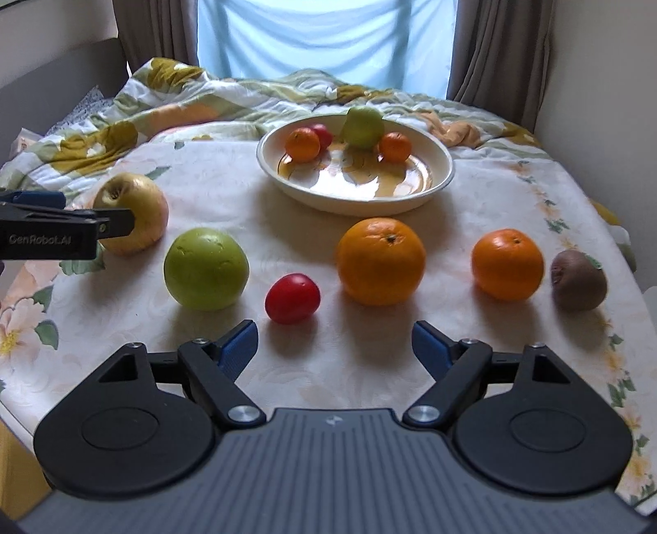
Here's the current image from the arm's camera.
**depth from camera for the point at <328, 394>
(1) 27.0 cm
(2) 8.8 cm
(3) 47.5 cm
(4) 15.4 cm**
4

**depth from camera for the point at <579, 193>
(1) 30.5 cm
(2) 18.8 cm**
1

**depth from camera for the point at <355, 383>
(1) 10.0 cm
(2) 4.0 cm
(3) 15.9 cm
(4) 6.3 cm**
3

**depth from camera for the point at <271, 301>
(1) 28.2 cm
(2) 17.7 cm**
2

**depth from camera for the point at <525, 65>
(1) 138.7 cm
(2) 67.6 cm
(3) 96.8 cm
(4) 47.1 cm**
3

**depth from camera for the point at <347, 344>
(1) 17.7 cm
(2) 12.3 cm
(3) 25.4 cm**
1

